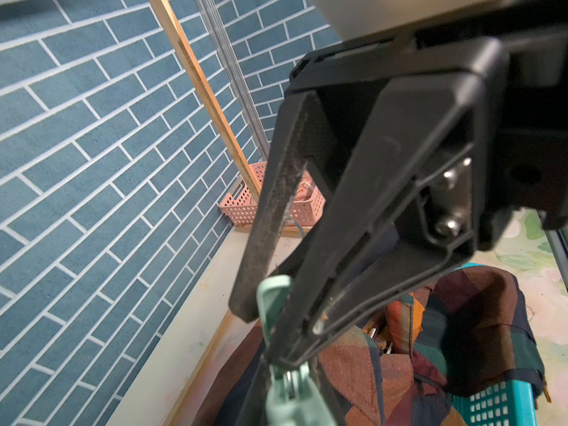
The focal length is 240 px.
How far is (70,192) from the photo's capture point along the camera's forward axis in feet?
1.36

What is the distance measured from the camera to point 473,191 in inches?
2.60

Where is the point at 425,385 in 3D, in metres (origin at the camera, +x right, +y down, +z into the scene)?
(0.179, 0.204, 0.284)

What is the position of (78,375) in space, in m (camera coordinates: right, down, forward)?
(-0.359, 0.266, 0.408)

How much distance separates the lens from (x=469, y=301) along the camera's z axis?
11.87 inches

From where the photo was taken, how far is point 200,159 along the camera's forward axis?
2.118ft

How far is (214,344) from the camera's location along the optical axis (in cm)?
45.6

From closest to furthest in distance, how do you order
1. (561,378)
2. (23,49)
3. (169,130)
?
(561,378) → (23,49) → (169,130)

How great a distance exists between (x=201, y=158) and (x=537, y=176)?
66.5 cm

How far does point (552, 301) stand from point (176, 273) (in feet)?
2.27

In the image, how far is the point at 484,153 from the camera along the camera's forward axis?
0.200 feet

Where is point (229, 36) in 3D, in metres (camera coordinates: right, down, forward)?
(-0.150, -0.457, 0.699)

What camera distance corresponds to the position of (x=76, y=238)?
419 mm

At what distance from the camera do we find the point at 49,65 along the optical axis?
0.40 m

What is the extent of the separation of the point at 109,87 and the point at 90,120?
0.245 feet

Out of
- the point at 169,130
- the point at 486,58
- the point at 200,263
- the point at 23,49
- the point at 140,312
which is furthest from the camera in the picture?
the point at 200,263

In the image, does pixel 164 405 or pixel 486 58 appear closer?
pixel 486 58

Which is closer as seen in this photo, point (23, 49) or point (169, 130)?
point (23, 49)

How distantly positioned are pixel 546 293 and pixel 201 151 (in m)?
0.73

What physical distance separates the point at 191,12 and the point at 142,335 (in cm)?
73.5

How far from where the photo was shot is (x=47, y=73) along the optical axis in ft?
1.32

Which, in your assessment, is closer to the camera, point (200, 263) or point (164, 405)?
point (164, 405)

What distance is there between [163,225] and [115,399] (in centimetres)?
33.2
